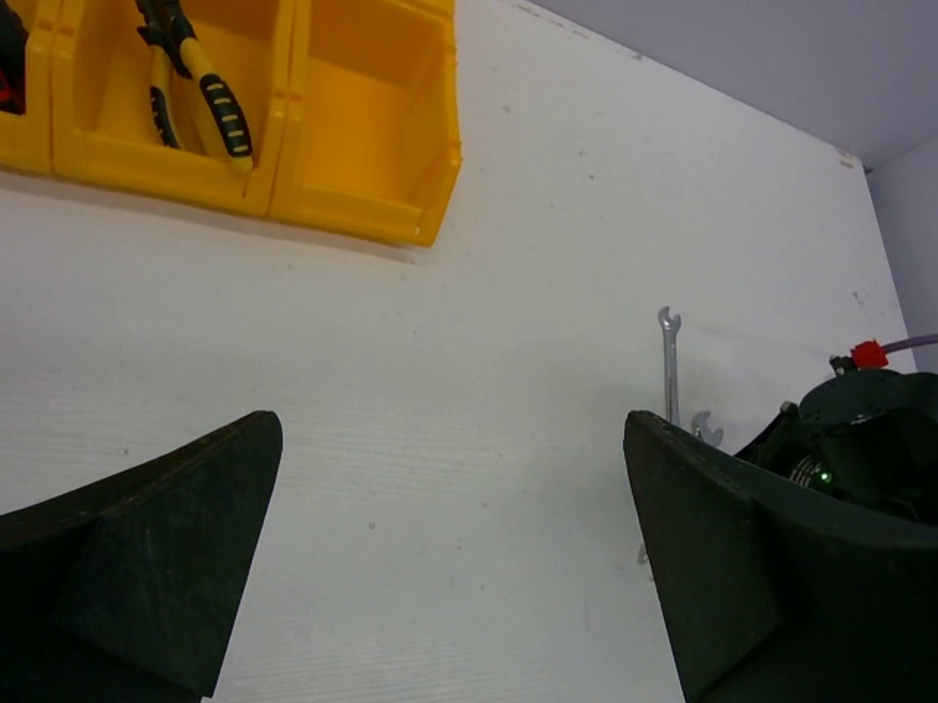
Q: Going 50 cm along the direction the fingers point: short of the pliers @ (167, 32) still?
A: No.
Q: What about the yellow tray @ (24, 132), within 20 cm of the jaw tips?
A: No.
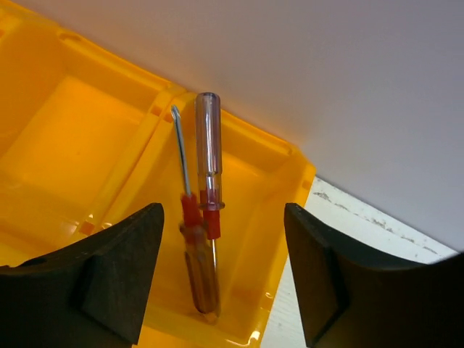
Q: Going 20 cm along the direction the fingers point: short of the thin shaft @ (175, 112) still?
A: No.
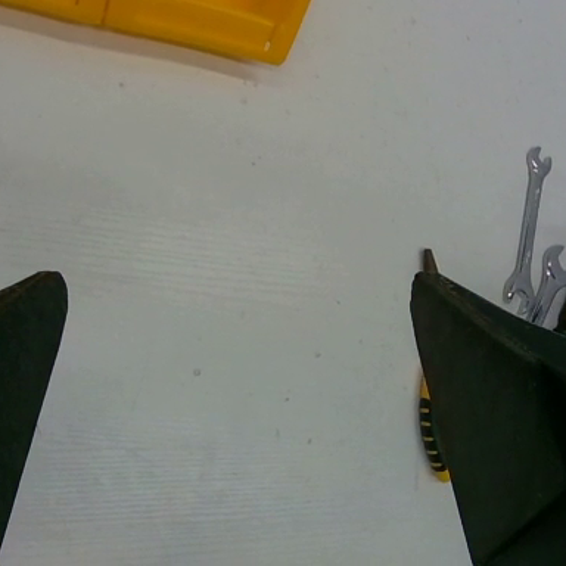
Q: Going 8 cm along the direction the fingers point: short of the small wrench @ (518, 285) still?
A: Yes.
